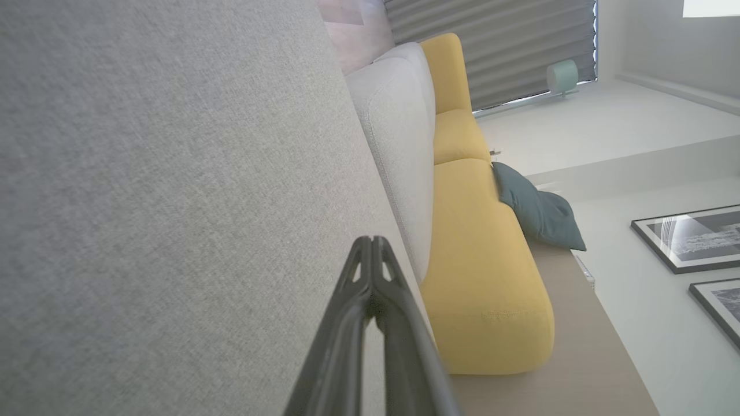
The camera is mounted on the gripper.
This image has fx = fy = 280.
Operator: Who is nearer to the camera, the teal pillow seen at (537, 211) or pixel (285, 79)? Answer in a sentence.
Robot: Pixel (285, 79) is nearer.
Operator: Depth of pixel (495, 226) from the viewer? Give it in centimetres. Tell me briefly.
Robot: 104.8 centimeters.
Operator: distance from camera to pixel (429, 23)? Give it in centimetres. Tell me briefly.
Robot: Roughly 312.9 centimeters from the viewpoint.
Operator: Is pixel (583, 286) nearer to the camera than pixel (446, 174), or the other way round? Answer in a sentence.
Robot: Pixel (583, 286) is the nearer one.
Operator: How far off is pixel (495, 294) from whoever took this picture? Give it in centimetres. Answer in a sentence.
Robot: The camera is 78.5 centimeters from pixel (495, 294).
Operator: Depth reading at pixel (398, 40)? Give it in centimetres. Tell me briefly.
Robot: Approximately 325.5 centimeters.
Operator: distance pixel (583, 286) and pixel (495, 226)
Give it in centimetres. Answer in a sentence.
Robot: I get 41.8 centimeters.
